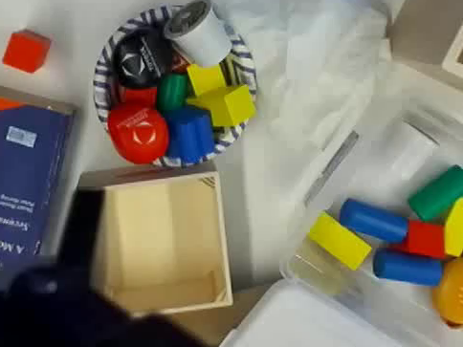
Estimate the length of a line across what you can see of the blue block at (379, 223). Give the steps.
Physical size ≈ 6.7 cm
Edges: (340, 211), (406, 232)
Size in the image = √((406 − 340)² + (232 − 211)²) = 69 px
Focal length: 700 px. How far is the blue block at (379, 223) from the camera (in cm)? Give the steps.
Depth = focal length × physical size ÷ size in the image = 700 × 6.7 ÷ 69 = 68.0 cm
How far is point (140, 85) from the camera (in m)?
0.61
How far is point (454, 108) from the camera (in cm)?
69.3
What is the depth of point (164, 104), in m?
0.66
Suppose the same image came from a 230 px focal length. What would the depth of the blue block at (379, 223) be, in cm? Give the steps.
Depth = focal length × physical size ÷ size in the image = 230 × 6.7 ÷ 69 = 22.3 cm
